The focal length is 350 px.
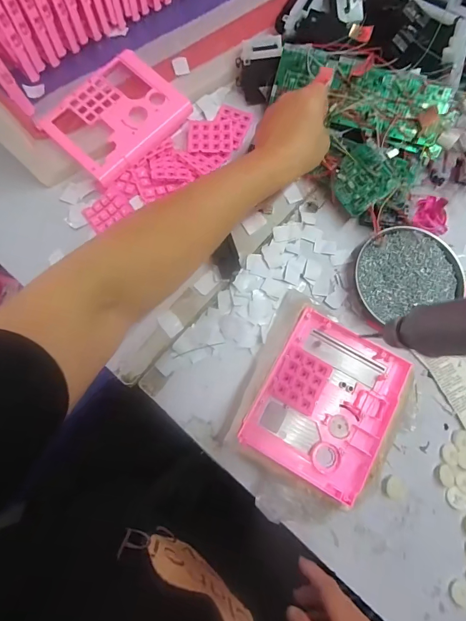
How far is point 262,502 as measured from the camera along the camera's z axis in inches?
15.13

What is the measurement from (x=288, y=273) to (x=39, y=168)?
0.346 metres

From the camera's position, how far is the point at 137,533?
0.890ft

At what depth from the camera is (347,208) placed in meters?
0.439

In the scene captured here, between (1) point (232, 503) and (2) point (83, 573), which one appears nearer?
(2) point (83, 573)

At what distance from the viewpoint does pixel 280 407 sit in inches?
15.50

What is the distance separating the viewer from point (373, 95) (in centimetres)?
41.8

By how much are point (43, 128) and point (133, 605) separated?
55.6 centimetres

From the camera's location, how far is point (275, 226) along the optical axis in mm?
456

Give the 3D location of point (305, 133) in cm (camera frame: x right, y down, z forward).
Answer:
(7.5, -18.1, 34.6)

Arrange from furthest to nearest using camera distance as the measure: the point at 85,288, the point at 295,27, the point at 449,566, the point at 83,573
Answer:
the point at 295,27 → the point at 449,566 → the point at 83,573 → the point at 85,288

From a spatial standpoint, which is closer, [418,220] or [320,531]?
[320,531]

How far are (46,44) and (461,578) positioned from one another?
2.669 feet

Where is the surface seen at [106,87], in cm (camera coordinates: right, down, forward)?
(-16.8, -29.8, 45.5)

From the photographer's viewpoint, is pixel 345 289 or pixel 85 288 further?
pixel 345 289

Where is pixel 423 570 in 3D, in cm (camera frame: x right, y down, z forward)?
(20.8, 28.0, 40.0)

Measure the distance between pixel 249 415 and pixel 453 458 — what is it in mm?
247

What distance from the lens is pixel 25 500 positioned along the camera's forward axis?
33.3 centimetres

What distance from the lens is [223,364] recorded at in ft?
1.438

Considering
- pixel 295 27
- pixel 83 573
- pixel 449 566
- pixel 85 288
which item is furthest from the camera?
pixel 295 27

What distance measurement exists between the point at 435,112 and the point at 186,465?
51.7 centimetres

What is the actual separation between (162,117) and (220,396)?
0.364 metres

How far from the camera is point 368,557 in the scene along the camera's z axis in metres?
0.401
